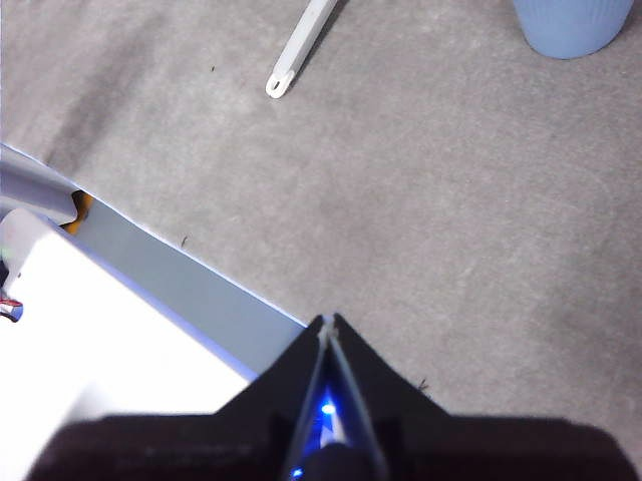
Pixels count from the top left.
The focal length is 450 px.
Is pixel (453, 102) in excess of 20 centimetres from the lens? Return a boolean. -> true
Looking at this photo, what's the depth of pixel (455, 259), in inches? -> approximately 10.8 inches
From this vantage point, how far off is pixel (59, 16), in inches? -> approximately 21.6 inches
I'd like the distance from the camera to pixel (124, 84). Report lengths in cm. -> approximately 45.8 centimetres
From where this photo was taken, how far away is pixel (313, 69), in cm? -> approximately 35.8 centimetres
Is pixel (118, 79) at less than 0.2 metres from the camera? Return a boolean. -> false
